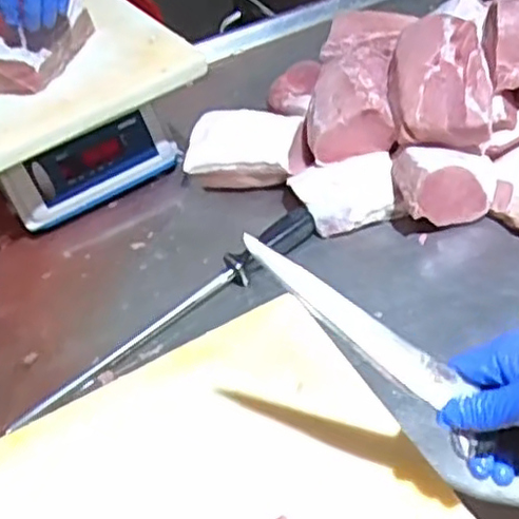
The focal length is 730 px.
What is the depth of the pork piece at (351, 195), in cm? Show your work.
Endpoints: (287, 185), (392, 162)
Physical size ≈ 13.6 cm
Apparent size = √((392 - 287)² + (185 - 162)²) = 107 px
Distance from the camera = focal length · physical size / apparent size = 730 · 13.6 / 107 = 92.8 cm
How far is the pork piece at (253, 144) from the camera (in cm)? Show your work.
Endpoints: (185, 155), (308, 155)
Physical size ≈ 17.2 cm
Apparent size = 308 - 185 = 123 px
Distance from the camera = focal length · physical size / apparent size = 730 · 17.2 / 123 = 102.1 cm
